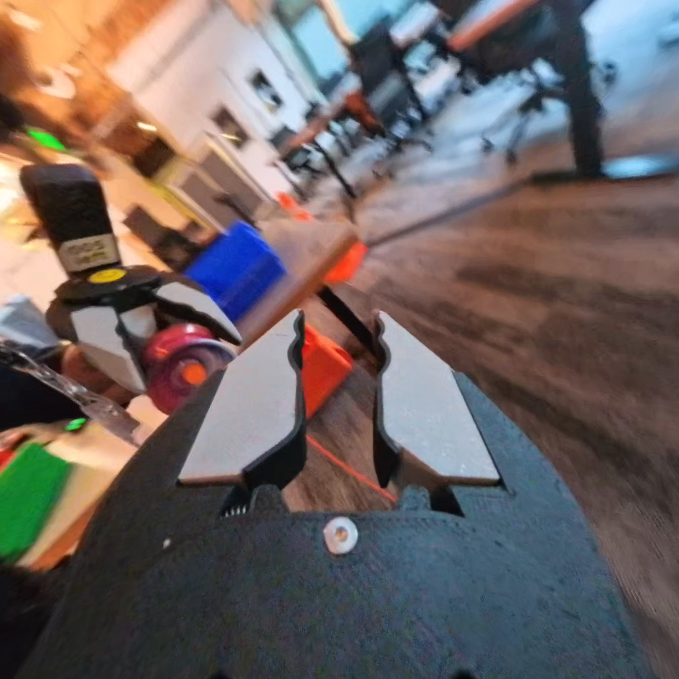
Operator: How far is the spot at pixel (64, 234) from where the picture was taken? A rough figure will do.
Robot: ~0.2 meters
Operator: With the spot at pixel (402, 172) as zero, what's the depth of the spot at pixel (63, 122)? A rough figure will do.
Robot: ~1.9 meters
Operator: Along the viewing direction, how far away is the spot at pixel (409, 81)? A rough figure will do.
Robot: ~2.5 meters
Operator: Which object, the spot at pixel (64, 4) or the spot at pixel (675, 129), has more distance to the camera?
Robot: The spot at pixel (64, 4)
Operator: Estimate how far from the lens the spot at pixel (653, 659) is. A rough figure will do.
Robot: ~0.5 meters
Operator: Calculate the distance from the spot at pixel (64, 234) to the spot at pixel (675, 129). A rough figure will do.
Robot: ~1.9 meters
